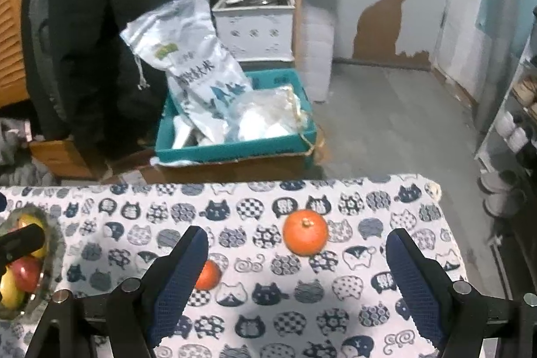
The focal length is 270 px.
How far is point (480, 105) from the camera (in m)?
1.165
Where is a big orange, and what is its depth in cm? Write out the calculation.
Position in the image: (305, 231)
Opposite edges: (282, 233), (329, 233)
Size in pixels = 329 - 282 = 47 px
Physical size ≈ 6.2 cm
Depth = focal length · physical size / size in pixels = 270 · 6.2 / 47 = 35.6 cm
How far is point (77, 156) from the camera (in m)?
0.761
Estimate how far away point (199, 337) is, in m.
0.276
